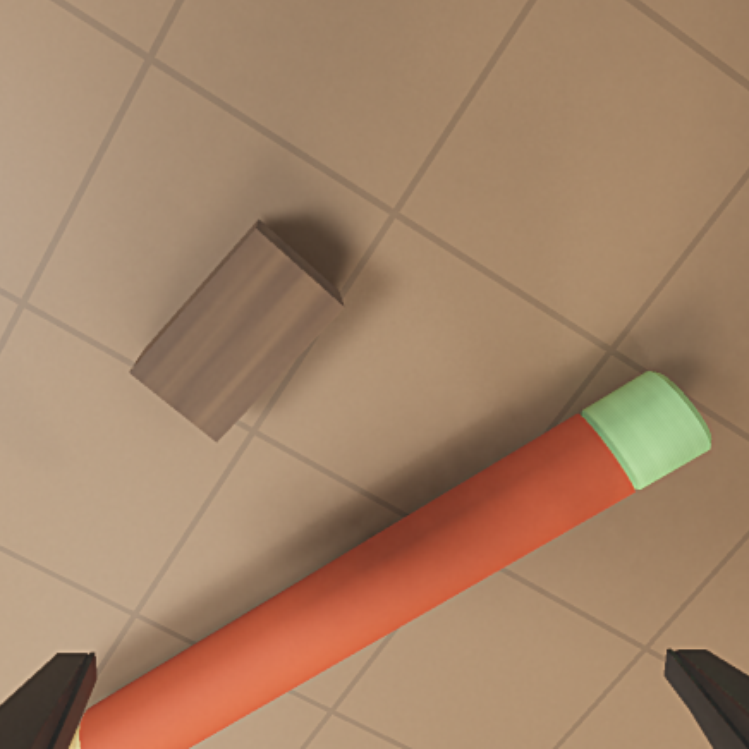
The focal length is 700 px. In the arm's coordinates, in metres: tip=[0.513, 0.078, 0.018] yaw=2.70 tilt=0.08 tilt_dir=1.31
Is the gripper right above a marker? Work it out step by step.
Marker: at (407, 569)
Where the gripper would land: (363, 571)
Error right in the image ≈ 0.008 m
Error up in the image ≈ 0.002 m
Image right, in the arm's axes = (cos(yaw), sin(yaw)) = (cos(2.70), sin(2.70)) = (-0.904, 0.427)
Image up, in the arm's axes = (-sin(yaw), cos(yaw)) = (-0.427, -0.904)
Move = error right * image right + error up * image up = 0.008 * (-0.904, 0.427) + 0.002 * (-0.427, -0.904) = (-0.008, 0.002) m
New position = tip + move = (0.513, 0.078) + (-0.008, 0.002) = (0.505, 0.080) m
Distance to move = sqrt((-0.008)^2 + 0.002^2) = 0.008 m
Lined up (within 0.02 m)? 0.008 < 0.02, so yes
